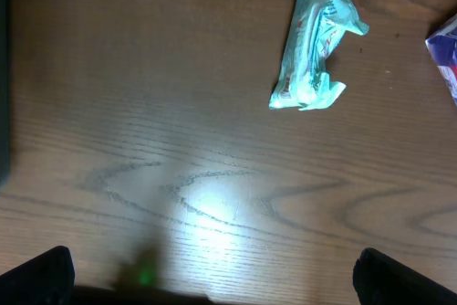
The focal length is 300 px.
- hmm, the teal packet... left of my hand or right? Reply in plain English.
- right
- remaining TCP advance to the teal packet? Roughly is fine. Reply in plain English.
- Estimated 20 cm.
